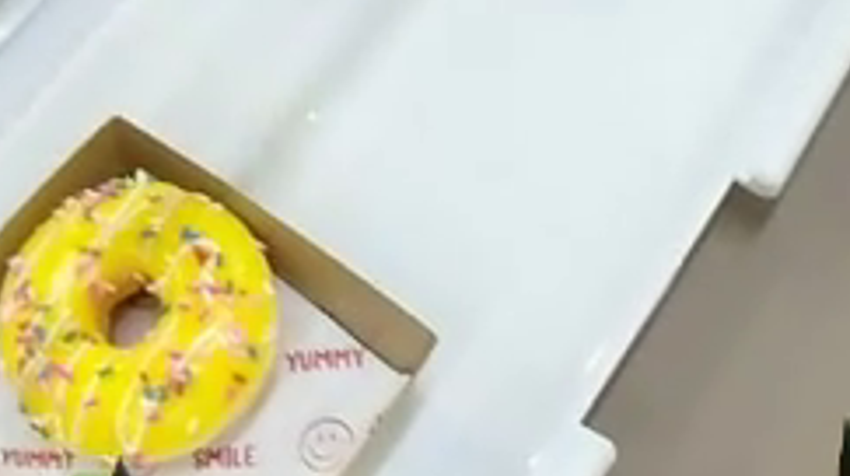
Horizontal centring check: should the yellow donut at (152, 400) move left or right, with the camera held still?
Right.

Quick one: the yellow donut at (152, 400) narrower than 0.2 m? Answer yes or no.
Yes.

